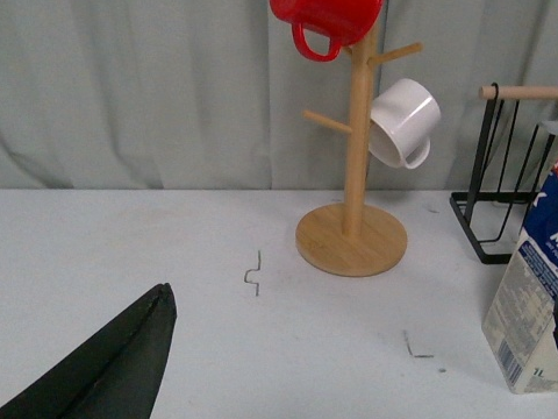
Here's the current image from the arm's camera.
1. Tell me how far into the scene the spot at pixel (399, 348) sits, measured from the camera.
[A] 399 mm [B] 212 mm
A
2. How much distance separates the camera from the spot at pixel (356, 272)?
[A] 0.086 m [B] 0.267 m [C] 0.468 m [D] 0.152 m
C
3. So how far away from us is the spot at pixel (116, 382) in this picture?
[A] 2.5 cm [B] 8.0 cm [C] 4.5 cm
B
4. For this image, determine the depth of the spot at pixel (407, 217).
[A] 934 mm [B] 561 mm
B
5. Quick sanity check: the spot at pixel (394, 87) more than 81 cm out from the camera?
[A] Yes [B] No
B
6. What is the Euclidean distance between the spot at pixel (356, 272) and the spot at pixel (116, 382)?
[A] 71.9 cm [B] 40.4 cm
B
